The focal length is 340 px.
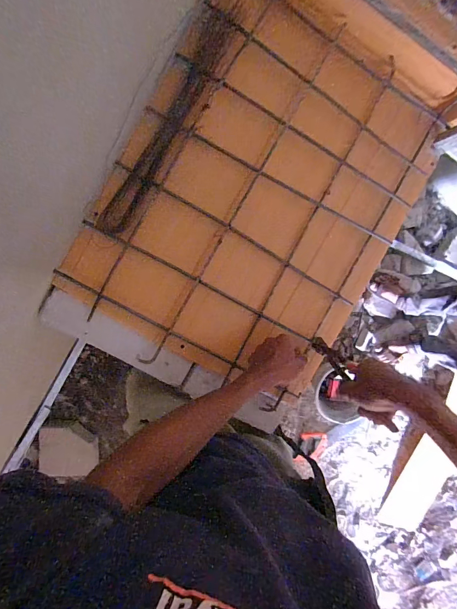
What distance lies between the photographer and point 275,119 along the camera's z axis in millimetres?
650

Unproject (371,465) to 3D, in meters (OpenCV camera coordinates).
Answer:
(0.693, 0.788, 1.710)

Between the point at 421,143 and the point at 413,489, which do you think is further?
the point at 413,489

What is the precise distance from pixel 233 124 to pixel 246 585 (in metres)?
0.676

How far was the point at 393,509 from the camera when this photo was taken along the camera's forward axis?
1760 mm

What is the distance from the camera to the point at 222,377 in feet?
2.255

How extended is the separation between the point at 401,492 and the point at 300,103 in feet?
6.074

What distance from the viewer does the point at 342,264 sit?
0.709m

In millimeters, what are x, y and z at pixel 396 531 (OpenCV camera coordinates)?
(852, 1157, 1781)

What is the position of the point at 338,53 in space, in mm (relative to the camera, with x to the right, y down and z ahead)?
(197, -455, 660)

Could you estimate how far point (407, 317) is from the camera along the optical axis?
1589 mm

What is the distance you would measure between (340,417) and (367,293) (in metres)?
0.543

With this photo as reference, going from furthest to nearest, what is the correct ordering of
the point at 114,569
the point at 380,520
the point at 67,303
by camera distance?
the point at 380,520 → the point at 67,303 → the point at 114,569

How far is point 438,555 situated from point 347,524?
0.615 metres

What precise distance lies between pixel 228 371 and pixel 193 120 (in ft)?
1.541

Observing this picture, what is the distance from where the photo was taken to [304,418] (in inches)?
62.51

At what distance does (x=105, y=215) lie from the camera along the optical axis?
60.3 cm

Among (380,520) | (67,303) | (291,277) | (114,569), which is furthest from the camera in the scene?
(380,520)

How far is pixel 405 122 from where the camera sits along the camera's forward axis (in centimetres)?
72.1

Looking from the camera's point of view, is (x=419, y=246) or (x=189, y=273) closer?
(x=189, y=273)

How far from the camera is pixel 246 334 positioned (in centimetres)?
68.1

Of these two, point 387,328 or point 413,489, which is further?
point 413,489

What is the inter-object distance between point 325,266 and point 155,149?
1.274 feet
